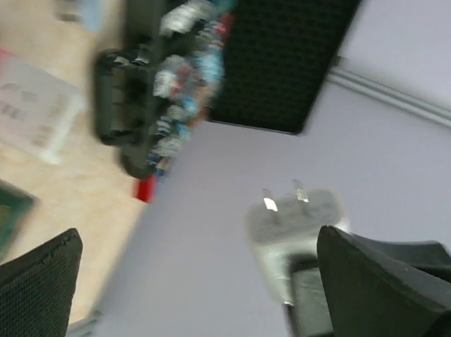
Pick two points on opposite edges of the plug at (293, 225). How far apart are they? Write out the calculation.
Physical span ≈ 4.4 cm
Endpoints: (260, 270), (322, 188)
Span in the image = √((322 − 260)² + (270 − 188)²) = 103 px
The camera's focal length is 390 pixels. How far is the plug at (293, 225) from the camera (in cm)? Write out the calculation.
Depth = focal length × physical span / span in the image = 390 × 4.4 / 103 = 16.7 cm
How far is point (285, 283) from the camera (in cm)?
16.9
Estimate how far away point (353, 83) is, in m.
0.874
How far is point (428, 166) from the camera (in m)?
0.842
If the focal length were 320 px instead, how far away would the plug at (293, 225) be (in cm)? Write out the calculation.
Depth = focal length × physical span / span in the image = 320 × 4.4 / 103 = 13.7 cm
